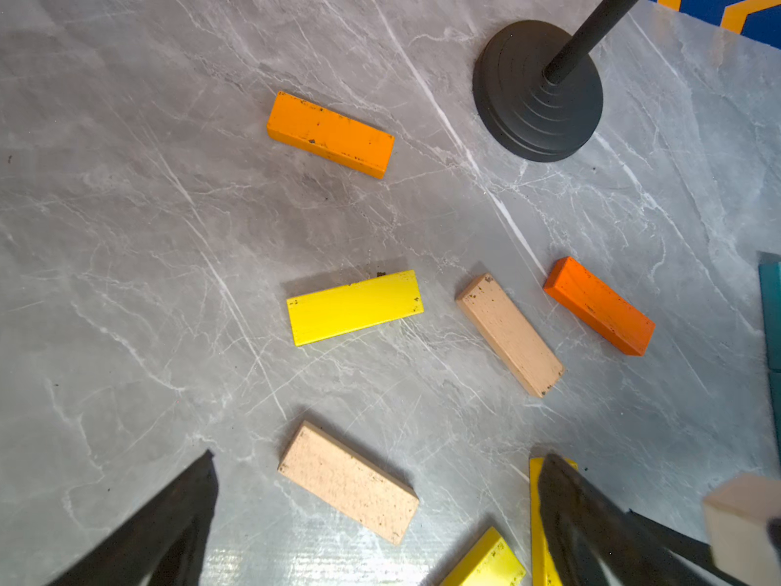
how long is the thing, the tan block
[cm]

8.9 centimetres

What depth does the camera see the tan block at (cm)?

20.4 centimetres

